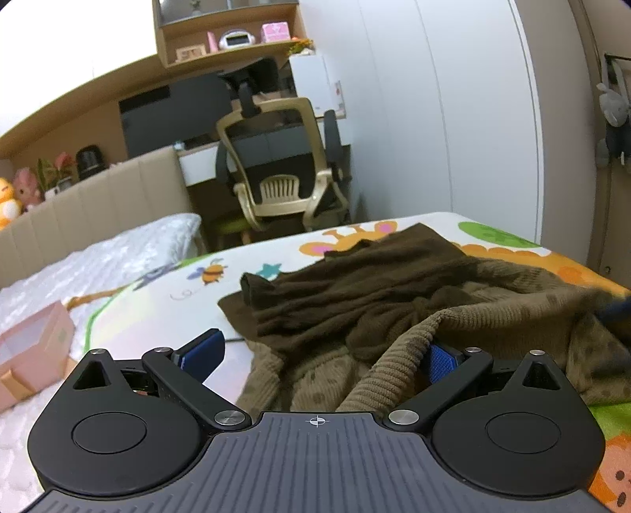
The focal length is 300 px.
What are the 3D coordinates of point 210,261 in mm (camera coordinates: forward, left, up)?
(517, 195, 1)

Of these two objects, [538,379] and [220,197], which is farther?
[220,197]

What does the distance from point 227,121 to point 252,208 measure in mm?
421

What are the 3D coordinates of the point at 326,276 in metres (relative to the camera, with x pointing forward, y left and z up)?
(0.347, -0.011, -0.017)

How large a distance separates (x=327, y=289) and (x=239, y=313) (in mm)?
106

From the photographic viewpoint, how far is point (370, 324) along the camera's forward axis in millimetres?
257

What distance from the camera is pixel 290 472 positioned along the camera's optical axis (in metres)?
0.045

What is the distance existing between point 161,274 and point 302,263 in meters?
0.286

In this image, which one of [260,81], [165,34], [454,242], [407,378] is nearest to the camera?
[407,378]

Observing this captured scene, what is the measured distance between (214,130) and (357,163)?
85.6cm

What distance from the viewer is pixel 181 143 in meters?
1.416

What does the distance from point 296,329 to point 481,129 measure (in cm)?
82.4

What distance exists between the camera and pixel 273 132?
1366mm

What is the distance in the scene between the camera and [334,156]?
112.4 cm

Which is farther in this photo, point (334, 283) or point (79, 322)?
point (79, 322)

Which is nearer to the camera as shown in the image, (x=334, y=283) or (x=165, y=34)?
(x=334, y=283)

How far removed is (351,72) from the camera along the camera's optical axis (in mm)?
1254

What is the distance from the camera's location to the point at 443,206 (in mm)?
1042

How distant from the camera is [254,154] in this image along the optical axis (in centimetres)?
135.8

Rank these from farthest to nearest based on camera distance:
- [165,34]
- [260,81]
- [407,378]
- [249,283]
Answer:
[165,34]
[260,81]
[249,283]
[407,378]

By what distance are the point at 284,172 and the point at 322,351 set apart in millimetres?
1206

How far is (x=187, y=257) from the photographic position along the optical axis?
0.834 meters

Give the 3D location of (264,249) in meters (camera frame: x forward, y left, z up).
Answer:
(0.537, 0.096, 0.023)
